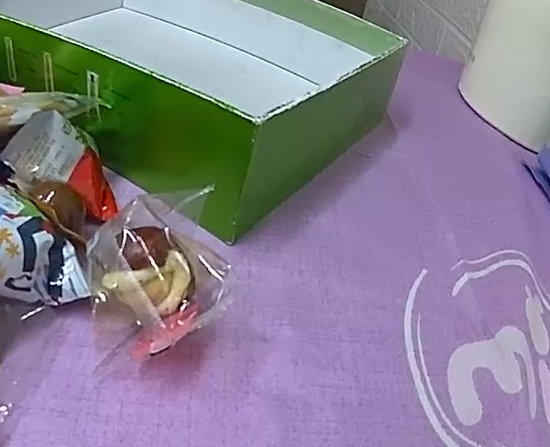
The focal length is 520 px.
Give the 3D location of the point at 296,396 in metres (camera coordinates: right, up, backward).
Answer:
(0.010, -0.066, -0.196)

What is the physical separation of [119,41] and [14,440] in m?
0.340

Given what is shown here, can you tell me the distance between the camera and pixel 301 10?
382 mm

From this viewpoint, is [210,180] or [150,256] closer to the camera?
[150,256]

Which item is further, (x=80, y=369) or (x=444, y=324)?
(x=444, y=324)

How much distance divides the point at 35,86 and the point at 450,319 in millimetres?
256

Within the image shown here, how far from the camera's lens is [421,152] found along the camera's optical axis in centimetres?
37.4

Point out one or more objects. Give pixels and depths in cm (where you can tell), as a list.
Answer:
- cream jug [545,14]
- clear packet [157,284]
- open green box [300,149]: 26.2 cm

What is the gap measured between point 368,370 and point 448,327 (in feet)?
0.194

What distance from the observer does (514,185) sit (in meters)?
0.387

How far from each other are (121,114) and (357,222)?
137 mm

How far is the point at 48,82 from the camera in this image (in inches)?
10.19

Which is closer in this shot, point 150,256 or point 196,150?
point 150,256

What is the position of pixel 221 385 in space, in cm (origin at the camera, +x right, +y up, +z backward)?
(-1.9, -6.1, -19.0)

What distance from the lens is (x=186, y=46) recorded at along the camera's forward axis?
41.4 centimetres

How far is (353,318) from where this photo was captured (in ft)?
0.770

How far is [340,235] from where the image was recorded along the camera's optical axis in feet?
0.907

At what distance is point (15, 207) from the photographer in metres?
0.180
